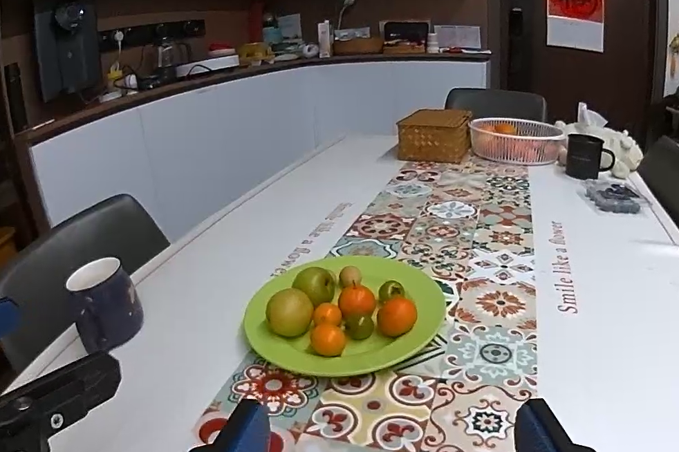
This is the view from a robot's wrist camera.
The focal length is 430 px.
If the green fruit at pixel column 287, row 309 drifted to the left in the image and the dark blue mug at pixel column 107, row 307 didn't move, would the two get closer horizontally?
yes
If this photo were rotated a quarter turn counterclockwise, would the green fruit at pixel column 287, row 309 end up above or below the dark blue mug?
above
